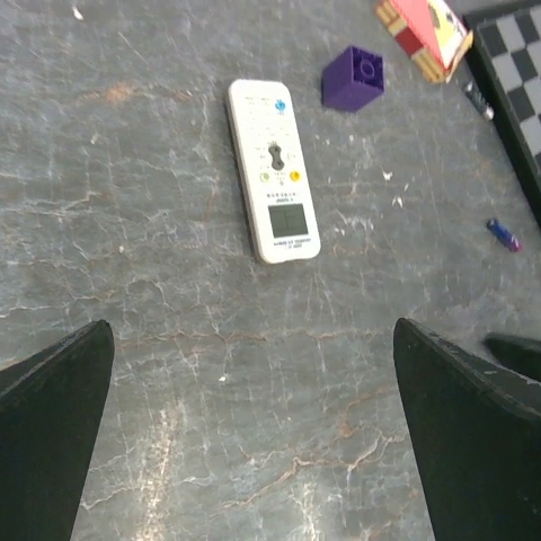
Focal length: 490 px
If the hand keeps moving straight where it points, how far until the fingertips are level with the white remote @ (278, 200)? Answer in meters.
About 0.172 meters, forward only.
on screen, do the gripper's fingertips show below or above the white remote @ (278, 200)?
In the image, the gripper's fingertips are below the white remote @ (278, 200).
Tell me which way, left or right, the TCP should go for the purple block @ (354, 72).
Right, I think.
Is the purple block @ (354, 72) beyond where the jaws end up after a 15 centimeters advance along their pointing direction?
yes
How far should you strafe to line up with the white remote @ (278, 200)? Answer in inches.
0.7 inches to the right, roughly.
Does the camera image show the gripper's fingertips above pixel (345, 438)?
Yes.
